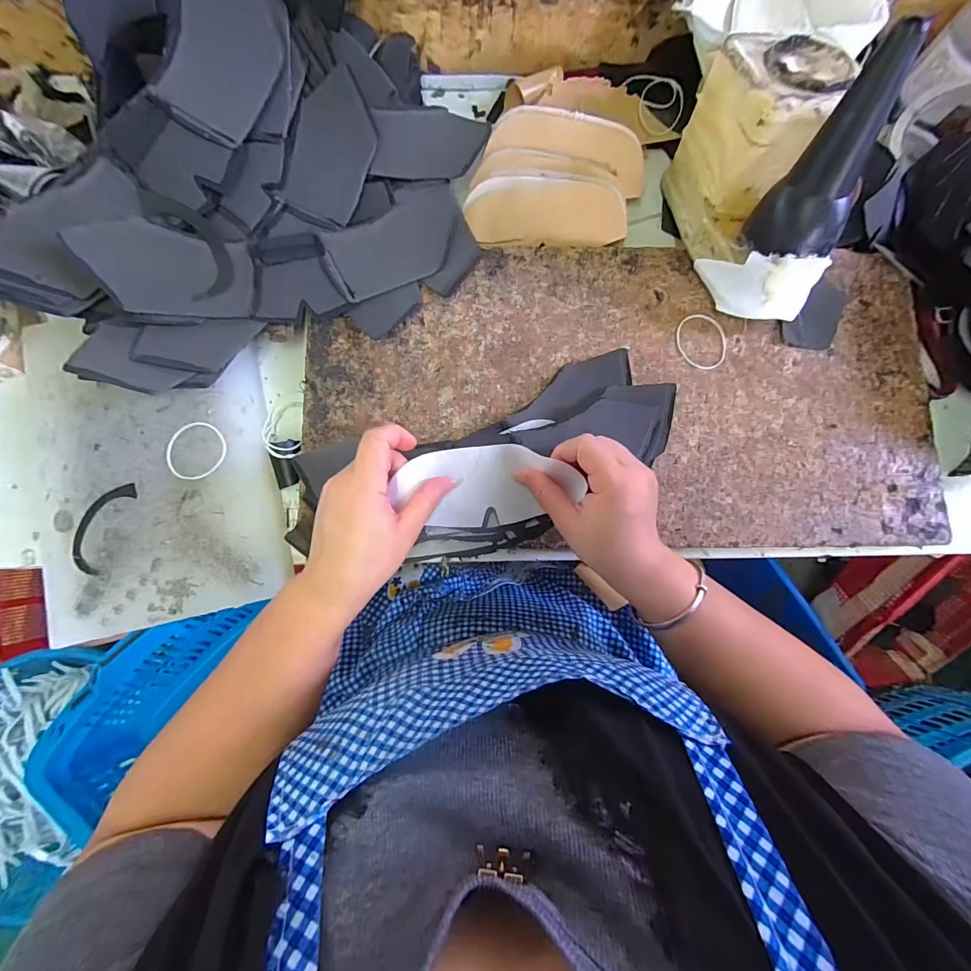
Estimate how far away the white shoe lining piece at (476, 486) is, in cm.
32.2
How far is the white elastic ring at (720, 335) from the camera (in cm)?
40.3
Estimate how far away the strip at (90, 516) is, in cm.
35.8
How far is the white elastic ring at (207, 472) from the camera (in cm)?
37.0
